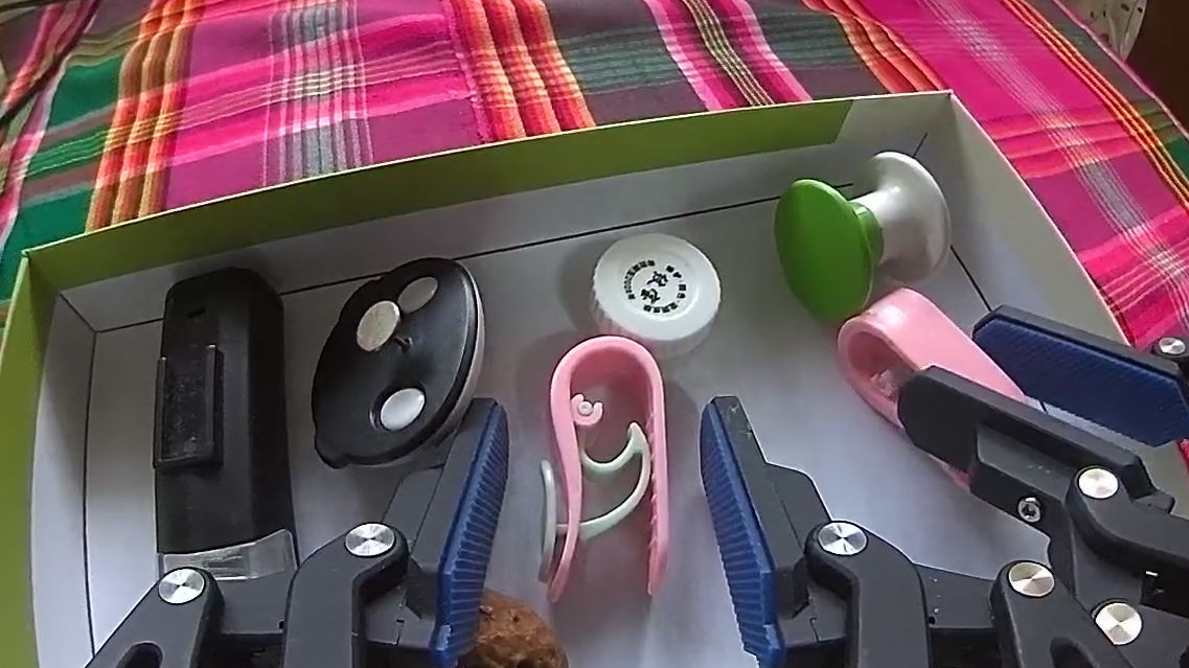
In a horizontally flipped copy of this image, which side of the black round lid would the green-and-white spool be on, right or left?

left

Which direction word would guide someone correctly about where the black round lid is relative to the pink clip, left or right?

left

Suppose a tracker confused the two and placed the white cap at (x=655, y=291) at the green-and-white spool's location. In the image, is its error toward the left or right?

right

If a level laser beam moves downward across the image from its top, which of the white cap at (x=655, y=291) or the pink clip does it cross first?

the white cap

